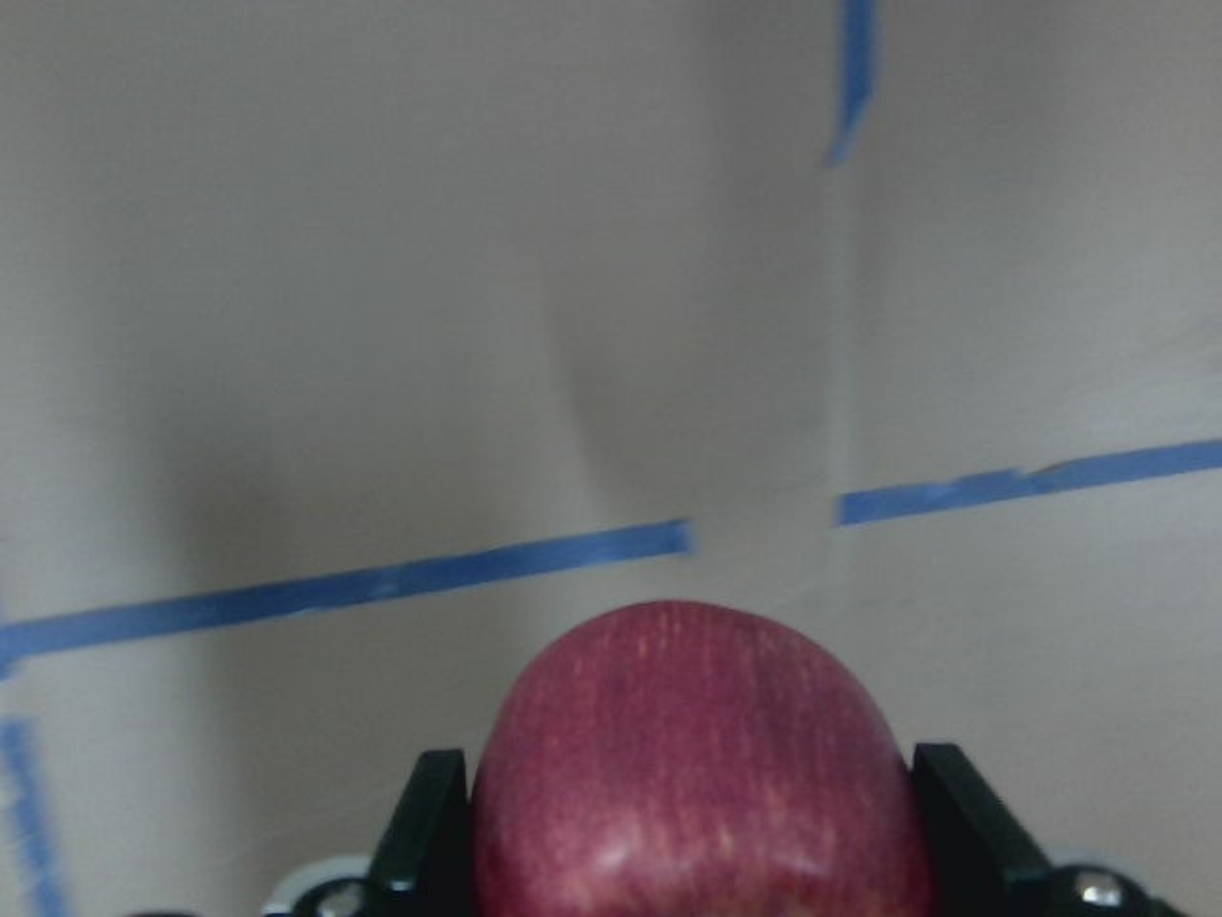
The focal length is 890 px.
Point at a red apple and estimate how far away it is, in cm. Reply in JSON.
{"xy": [684, 763], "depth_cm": 13.2}
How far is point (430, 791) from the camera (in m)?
0.14
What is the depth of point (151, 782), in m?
0.26
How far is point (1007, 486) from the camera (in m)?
0.28
